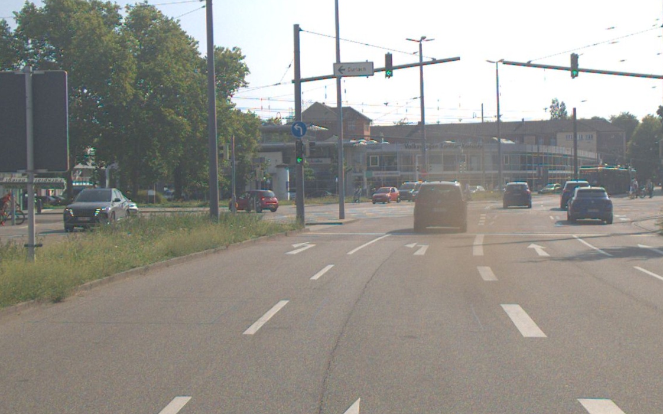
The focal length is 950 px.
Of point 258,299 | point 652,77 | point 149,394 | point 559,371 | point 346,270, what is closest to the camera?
point 149,394

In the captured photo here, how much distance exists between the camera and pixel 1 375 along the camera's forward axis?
26.3ft

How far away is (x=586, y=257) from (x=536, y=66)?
15636mm

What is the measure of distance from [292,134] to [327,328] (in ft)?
81.9

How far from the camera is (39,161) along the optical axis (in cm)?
1597

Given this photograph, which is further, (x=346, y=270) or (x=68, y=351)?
(x=346, y=270)

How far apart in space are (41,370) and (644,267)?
43.8 feet

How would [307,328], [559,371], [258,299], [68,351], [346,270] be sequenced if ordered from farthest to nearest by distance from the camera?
[346,270], [258,299], [307,328], [68,351], [559,371]

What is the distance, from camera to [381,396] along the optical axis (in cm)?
712

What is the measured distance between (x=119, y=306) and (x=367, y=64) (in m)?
23.9

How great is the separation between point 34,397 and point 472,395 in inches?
129

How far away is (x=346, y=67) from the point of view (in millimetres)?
35438

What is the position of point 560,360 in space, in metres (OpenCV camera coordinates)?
(2.08, 1.33, 8.63)

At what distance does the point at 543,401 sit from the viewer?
271 inches

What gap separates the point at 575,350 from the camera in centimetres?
917

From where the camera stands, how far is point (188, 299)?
13287 millimetres

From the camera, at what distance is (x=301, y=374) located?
8014mm

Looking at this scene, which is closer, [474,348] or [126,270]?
[474,348]

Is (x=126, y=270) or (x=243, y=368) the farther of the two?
(x=126, y=270)

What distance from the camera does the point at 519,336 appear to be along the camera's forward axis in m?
9.85

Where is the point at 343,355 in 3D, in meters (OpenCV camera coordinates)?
(0.11, 1.31, 8.83)

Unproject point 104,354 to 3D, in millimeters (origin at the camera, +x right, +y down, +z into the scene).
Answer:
(-2098, 1302, 8904)

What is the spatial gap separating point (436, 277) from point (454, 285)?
153cm
